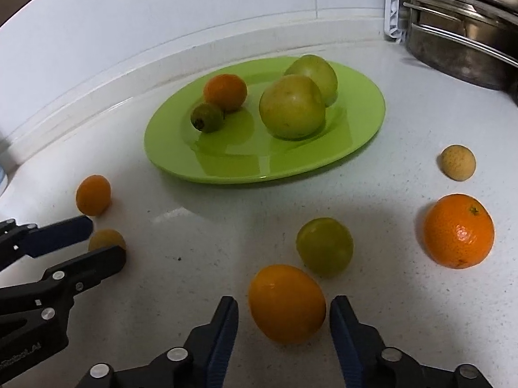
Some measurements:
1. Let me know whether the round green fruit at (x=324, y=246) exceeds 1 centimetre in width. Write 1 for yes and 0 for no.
1
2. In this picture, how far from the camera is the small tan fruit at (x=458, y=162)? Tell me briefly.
Maybe 16 centimetres.
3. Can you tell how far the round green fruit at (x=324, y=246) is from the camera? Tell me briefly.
About 13 centimetres from the camera.
